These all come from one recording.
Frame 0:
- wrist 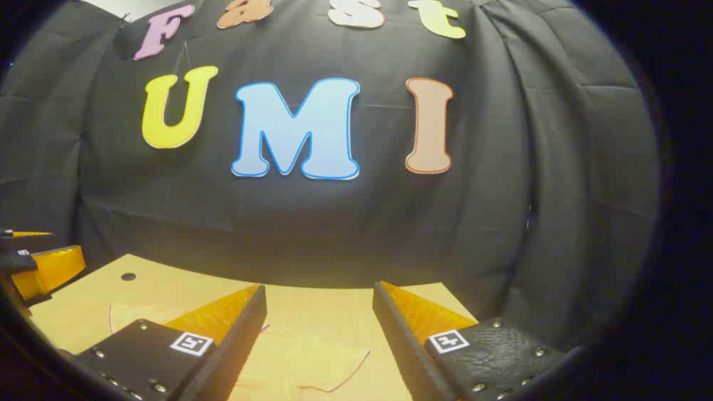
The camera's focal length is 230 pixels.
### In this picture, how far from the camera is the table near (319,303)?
54.9 cm

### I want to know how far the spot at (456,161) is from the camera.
65.4 cm

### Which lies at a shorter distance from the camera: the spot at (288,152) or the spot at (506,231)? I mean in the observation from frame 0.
the spot at (288,152)

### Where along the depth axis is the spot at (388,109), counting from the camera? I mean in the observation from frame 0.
60.9 cm

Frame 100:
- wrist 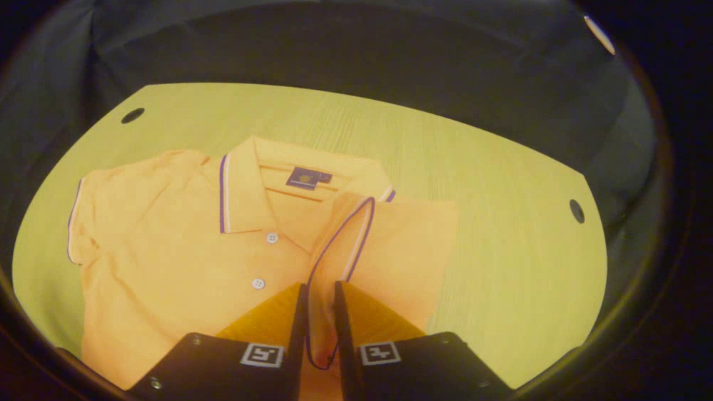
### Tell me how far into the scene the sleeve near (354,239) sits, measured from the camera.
17.8 cm

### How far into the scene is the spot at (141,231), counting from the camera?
14.5 cm

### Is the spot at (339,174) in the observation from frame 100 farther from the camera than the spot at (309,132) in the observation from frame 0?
nope

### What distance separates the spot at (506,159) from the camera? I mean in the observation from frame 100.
32.1 cm

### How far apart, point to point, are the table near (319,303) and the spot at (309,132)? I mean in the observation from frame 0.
52.5 cm

